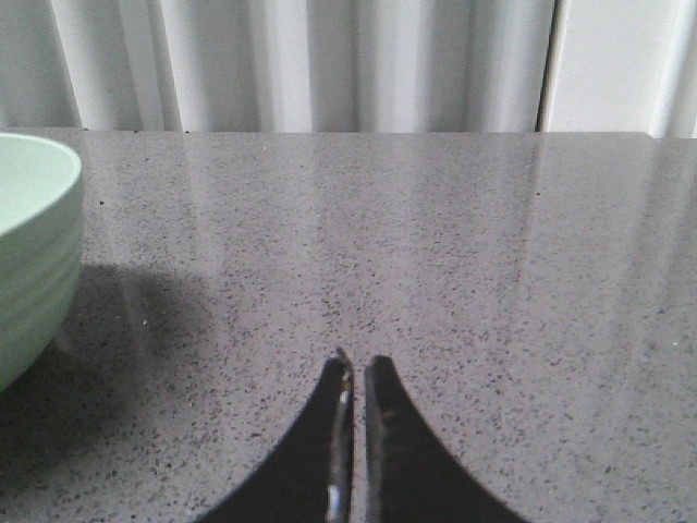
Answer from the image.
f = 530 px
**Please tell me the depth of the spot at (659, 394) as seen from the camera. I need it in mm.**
approx. 246 millimeters

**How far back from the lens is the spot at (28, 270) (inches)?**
approx. 8.0 inches

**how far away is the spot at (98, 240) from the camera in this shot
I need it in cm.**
approx. 39.6 centimeters

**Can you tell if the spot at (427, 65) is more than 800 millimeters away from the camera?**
no

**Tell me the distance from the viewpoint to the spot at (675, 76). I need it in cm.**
approx. 58.5 centimeters

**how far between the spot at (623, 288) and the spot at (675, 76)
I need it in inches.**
approx. 15.0 inches

